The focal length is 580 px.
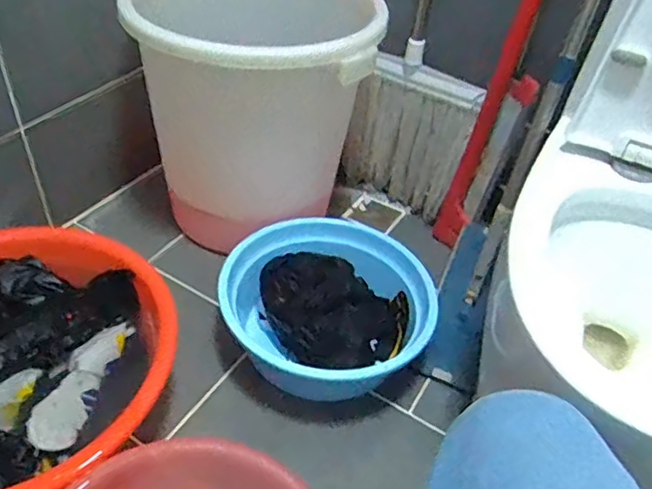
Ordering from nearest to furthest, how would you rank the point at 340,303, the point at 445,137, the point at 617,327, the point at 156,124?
1. the point at 617,327
2. the point at 340,303
3. the point at 156,124
4. the point at 445,137

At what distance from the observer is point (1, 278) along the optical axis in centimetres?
97.2

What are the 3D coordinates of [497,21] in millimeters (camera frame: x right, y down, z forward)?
(340, -445, 1179)

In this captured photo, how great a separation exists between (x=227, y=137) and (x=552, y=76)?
2.040ft

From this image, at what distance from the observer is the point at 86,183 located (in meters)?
1.212

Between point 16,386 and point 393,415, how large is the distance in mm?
603

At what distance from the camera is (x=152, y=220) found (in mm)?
1302

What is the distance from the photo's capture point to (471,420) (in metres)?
0.515

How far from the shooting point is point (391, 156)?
144.0 cm

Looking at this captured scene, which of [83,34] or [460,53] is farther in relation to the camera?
[460,53]

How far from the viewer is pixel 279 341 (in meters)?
1.040

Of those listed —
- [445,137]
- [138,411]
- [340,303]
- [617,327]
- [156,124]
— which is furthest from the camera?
[445,137]

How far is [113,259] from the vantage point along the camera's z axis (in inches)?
38.96

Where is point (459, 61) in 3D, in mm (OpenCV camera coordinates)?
(283, -391, 1254)

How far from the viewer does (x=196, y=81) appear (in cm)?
111.6

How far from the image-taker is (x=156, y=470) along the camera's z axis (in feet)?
2.558

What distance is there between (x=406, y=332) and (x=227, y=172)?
1.655 ft

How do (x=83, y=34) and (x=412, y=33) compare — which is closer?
(x=83, y=34)

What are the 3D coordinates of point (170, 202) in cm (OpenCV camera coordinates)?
(-35.4, -9.5, 129.2)

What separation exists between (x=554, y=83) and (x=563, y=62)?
51 mm

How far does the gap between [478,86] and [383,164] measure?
1.042 ft

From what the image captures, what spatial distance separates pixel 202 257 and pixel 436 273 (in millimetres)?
552

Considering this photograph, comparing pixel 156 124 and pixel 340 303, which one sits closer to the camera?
pixel 340 303
